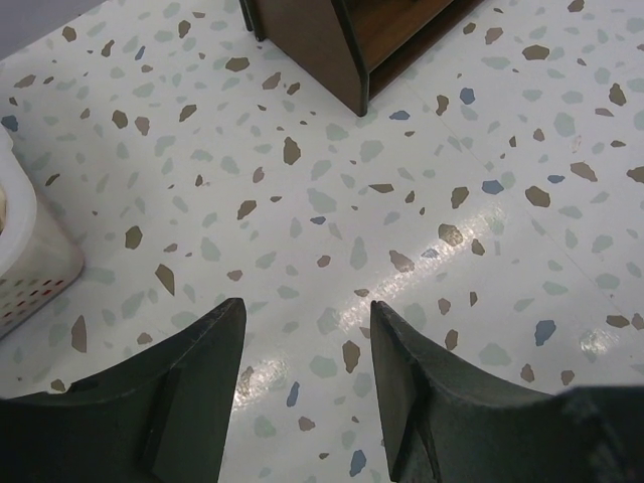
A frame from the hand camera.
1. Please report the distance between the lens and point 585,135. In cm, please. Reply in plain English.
Somewhere near 29.6 cm.
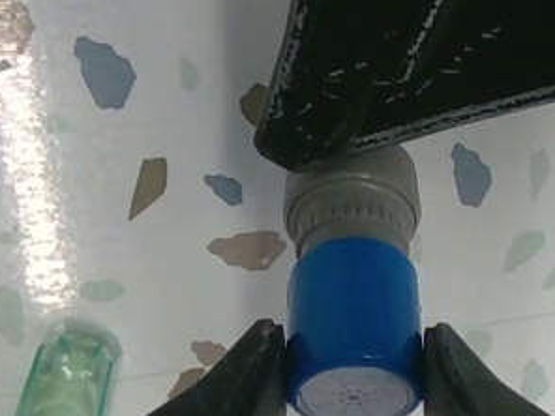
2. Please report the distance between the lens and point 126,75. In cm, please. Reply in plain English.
Somewhere near 19.3 cm.
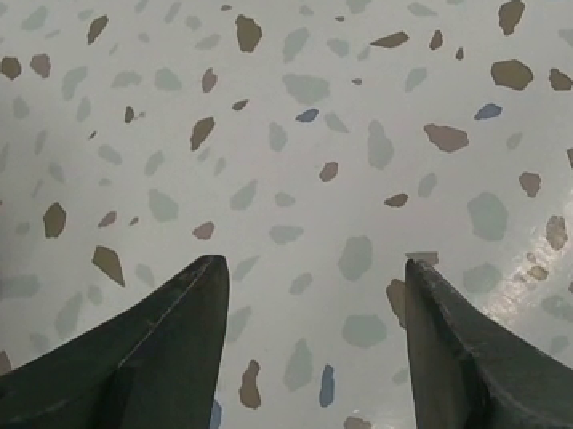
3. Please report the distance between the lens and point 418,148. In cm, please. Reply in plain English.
Somewhere near 27.3 cm.
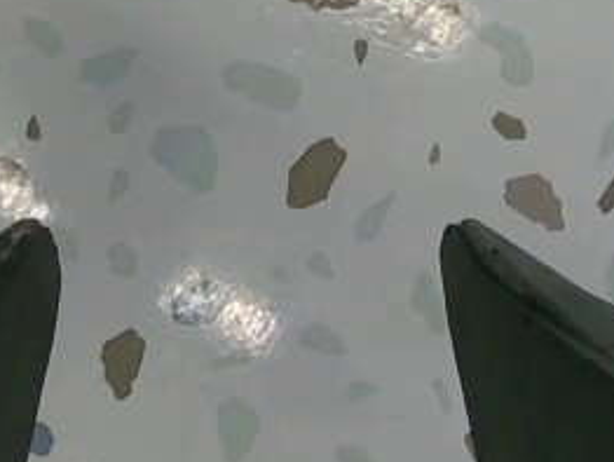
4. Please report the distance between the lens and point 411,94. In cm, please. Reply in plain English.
Somewhere near 24.1 cm.
